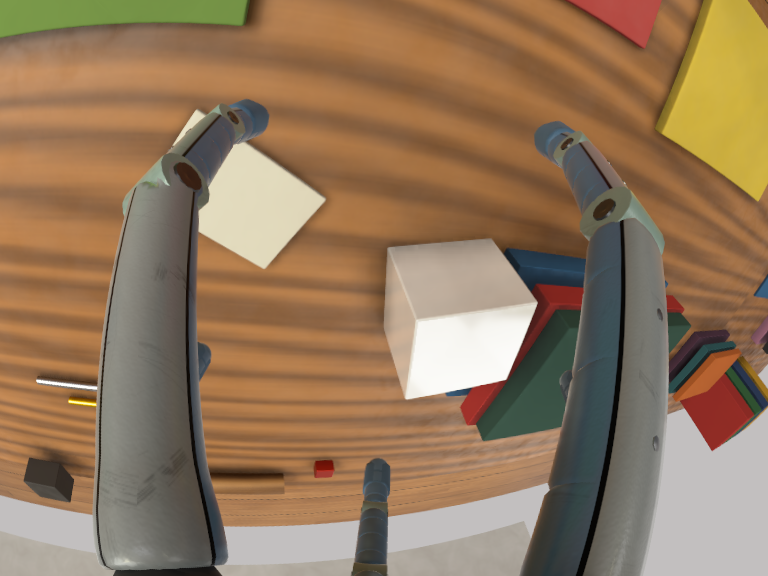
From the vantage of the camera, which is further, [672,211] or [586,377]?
[672,211]

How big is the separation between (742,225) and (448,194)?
60.6 centimetres

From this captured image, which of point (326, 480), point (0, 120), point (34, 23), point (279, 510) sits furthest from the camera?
point (279, 510)

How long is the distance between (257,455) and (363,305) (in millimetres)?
358

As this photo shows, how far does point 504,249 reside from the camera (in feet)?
1.327

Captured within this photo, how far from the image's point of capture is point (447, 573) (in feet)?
15.790

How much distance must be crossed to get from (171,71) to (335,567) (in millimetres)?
6036

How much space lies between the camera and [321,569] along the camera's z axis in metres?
4.512

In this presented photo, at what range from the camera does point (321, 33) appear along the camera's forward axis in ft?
0.770

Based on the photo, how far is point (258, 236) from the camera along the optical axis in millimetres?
325

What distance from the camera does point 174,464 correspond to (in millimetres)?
37

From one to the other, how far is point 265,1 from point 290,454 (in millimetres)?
613

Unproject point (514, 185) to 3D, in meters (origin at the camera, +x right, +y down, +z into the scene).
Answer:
(0.125, -0.098, 0.354)

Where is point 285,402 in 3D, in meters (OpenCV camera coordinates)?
(-0.131, 0.152, 0.497)

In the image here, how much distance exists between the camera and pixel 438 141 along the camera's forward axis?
12.21 inches

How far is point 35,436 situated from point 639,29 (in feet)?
3.246

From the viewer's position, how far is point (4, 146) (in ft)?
0.674

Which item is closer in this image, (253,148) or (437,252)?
(253,148)

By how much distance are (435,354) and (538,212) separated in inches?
7.32

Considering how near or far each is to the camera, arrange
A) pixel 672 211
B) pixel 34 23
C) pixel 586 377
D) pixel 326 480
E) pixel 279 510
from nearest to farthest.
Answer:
1. pixel 586 377
2. pixel 34 23
3. pixel 672 211
4. pixel 326 480
5. pixel 279 510

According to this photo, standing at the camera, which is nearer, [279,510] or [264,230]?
[264,230]

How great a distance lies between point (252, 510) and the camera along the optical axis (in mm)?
2790

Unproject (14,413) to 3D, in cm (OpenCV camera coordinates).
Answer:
(-59.0, 20.0, 40.5)
